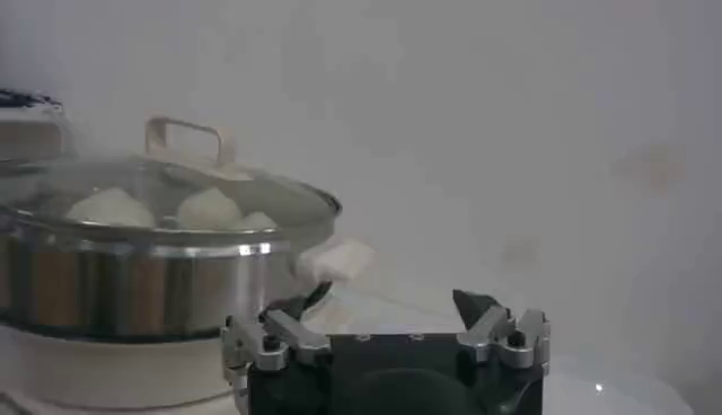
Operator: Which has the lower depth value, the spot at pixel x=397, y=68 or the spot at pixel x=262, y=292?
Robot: the spot at pixel x=262, y=292
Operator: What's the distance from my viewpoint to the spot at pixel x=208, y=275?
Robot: 236 mm
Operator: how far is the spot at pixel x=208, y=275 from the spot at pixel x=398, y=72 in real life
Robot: 487 mm
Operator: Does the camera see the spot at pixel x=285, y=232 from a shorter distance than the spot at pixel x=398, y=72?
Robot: yes
